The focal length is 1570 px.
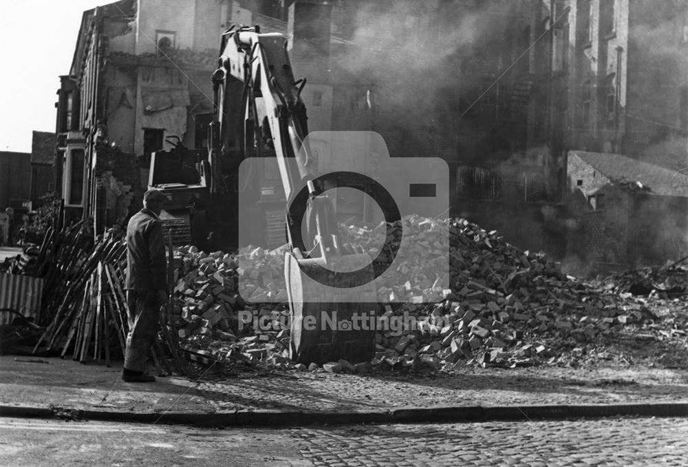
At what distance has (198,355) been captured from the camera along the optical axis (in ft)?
57.0

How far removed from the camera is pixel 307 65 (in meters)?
54.6

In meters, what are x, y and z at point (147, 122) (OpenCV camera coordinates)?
(-6.45, -3.65, 51.69)

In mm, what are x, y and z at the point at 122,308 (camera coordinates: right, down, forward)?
(-2582, 877, 18312)

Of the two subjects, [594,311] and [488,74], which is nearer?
[594,311]

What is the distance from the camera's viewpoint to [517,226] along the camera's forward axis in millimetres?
64562

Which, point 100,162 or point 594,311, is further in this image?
point 100,162

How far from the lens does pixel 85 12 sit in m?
62.1

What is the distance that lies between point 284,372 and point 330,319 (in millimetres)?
1109

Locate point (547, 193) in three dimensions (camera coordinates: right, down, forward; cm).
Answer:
(870, -172, 6731)

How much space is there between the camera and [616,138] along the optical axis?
7775cm

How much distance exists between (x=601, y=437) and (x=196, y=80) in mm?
41365

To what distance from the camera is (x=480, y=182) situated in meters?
64.9

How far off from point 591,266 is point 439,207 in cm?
986

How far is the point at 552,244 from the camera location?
6494 cm

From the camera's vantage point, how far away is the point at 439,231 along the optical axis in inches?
1180

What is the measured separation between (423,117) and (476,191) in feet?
14.8

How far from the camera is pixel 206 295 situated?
24281mm

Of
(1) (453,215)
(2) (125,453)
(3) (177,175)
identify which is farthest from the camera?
(1) (453,215)

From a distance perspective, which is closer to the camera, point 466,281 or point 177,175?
point 466,281

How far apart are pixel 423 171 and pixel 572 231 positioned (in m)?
8.60

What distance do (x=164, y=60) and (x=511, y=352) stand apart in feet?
110

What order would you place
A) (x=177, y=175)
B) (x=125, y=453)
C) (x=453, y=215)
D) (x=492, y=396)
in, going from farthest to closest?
1. (x=453, y=215)
2. (x=177, y=175)
3. (x=492, y=396)
4. (x=125, y=453)
